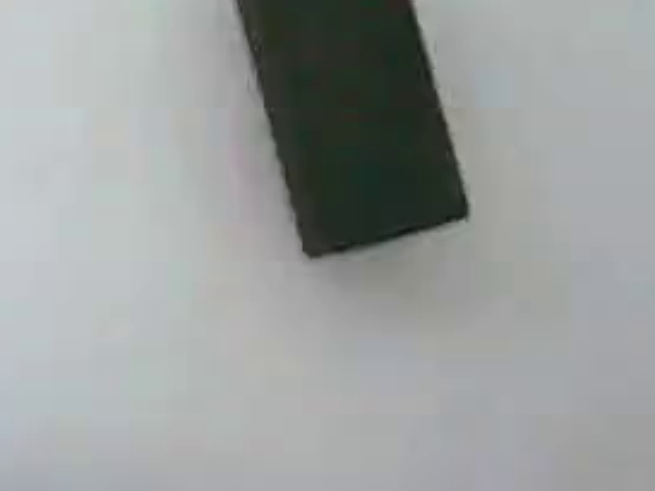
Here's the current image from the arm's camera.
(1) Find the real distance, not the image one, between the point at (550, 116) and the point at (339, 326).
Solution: 2.8 in
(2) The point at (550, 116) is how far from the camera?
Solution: 10.3 in
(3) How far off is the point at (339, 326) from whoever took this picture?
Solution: 10.7 in
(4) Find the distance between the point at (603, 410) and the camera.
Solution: 10.9 in
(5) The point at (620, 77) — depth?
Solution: 10.3 in
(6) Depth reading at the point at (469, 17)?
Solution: 10.2 in
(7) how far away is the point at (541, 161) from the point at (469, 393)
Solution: 2.3 in
